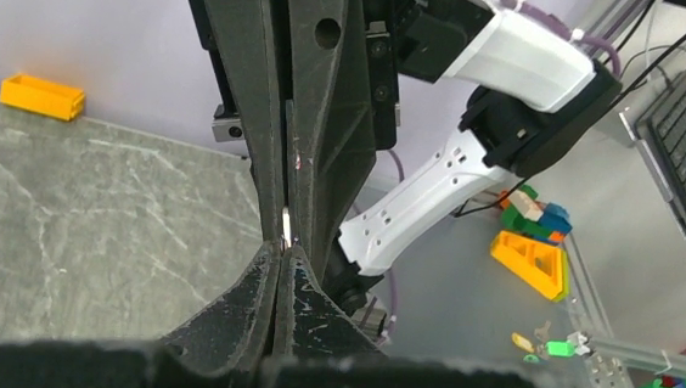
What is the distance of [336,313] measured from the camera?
95mm

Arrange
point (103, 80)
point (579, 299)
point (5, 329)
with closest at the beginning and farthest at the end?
point (5, 329), point (103, 80), point (579, 299)

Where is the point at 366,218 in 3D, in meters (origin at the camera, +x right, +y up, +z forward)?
(0.026, -0.028, 0.603)

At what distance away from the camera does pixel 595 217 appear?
1.245 meters

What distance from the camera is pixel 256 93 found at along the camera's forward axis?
163 millimetres

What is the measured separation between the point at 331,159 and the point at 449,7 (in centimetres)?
16.2

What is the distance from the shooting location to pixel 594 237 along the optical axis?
130.6 cm

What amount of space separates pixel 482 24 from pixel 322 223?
0.215 meters

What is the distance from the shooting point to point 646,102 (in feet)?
2.230

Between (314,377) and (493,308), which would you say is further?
(493,308)

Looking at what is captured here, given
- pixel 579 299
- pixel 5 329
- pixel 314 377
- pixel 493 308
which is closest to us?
pixel 314 377

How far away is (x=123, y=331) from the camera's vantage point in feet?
1.971

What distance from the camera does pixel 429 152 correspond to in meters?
0.912

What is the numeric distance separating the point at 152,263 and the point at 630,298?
4.484 feet

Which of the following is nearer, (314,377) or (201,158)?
(314,377)

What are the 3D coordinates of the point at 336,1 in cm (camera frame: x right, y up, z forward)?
(-0.2, 5.9, 16.0)

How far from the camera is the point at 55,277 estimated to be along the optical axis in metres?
0.607

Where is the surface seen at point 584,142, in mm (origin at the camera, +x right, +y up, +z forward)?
(481, 102, 1084)

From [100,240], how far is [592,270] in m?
1.224

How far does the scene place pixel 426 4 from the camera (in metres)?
0.286

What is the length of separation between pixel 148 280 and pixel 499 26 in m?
0.513

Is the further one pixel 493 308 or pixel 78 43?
pixel 493 308
